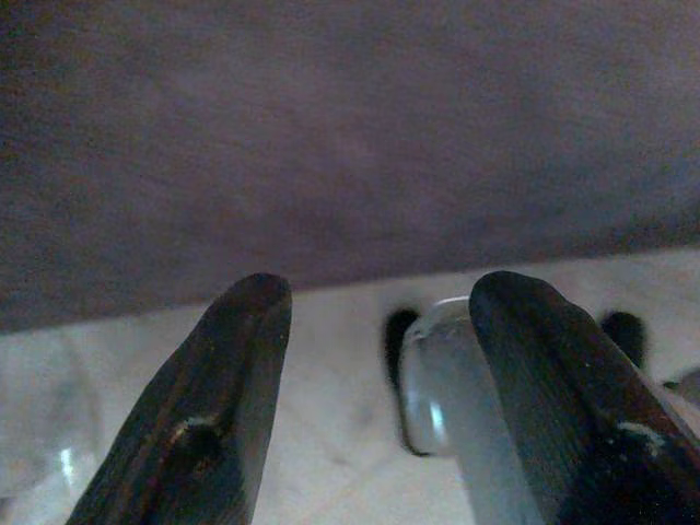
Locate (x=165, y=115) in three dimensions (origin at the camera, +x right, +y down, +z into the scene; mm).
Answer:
(-79, -60, 184)

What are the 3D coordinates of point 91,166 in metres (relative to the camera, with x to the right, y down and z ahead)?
(-0.114, -0.041, 0.192)

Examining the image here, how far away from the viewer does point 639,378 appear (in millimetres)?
63

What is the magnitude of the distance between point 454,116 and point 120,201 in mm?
149

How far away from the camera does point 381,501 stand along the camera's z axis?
25.90 inches

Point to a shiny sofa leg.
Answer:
(431, 376)

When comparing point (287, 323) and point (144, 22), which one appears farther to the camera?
point (144, 22)

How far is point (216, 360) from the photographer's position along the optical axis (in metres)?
0.07

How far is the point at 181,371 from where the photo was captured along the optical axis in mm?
64

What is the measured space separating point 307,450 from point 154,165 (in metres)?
0.59

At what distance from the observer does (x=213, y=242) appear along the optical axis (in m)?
0.21

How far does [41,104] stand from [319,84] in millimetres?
119

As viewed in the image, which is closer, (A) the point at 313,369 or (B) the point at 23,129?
(B) the point at 23,129

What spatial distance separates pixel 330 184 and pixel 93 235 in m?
0.11

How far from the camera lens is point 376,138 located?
0.18 m

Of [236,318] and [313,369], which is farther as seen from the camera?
[313,369]

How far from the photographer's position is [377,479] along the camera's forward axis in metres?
0.66

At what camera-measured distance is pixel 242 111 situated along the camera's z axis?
0.601 feet
